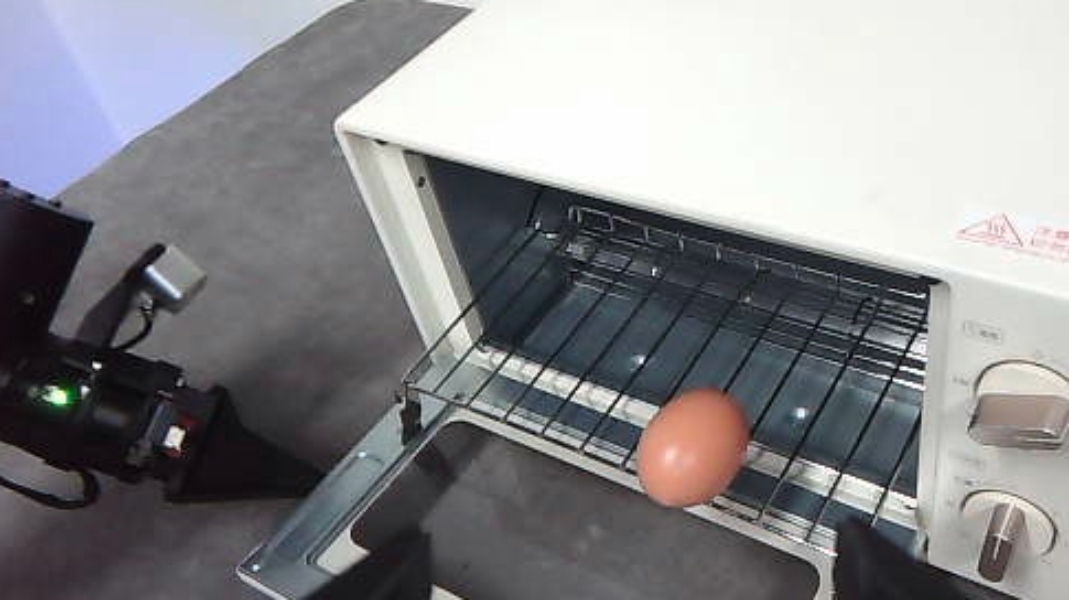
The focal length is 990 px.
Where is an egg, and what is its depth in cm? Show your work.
Pixel: (693, 444)
Edge pixels: (654, 500), (730, 397)
Size in pixels = sqrt((730 - 654)**2 + (500 - 397)**2) = 128 px
Physical size ~ 5.9 cm
Depth = focal length * physical size / size in pixels = 990 * 5.9 / 128 = 45.6 cm
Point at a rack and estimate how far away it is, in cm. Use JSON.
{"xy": [600, 316], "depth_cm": 61.4}
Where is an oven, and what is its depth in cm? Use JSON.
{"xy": [889, 208], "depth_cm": 36.4}
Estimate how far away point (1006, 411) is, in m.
0.351
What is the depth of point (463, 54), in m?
0.498
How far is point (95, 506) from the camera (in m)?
0.585
